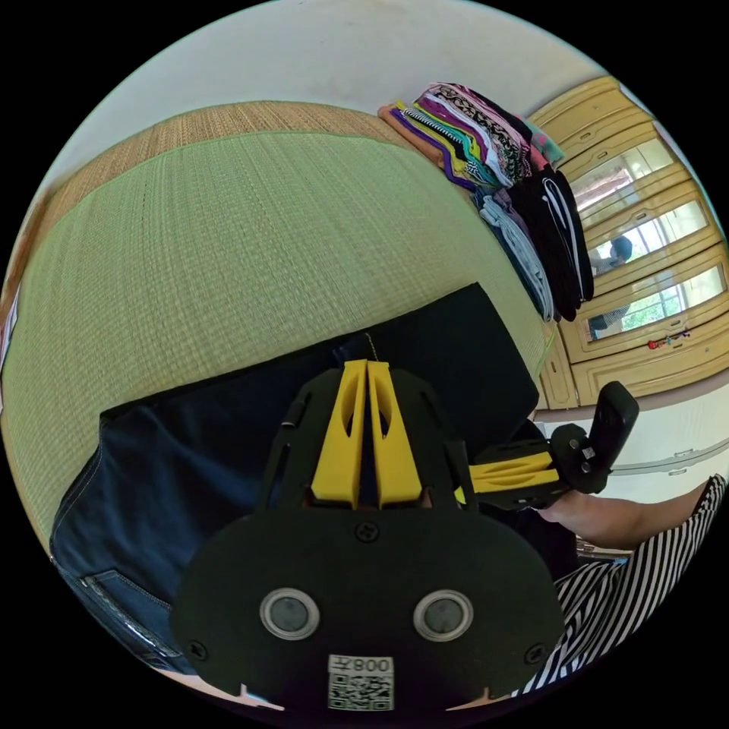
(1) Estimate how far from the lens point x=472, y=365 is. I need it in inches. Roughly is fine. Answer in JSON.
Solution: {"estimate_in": 12}
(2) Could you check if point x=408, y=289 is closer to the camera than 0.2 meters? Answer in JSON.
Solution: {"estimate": false}
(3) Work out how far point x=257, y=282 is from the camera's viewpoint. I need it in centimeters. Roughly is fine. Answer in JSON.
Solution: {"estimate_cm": 22}
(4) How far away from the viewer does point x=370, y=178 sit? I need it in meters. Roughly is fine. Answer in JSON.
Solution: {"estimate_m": 0.35}
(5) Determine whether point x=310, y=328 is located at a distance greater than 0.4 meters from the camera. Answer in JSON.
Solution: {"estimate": false}
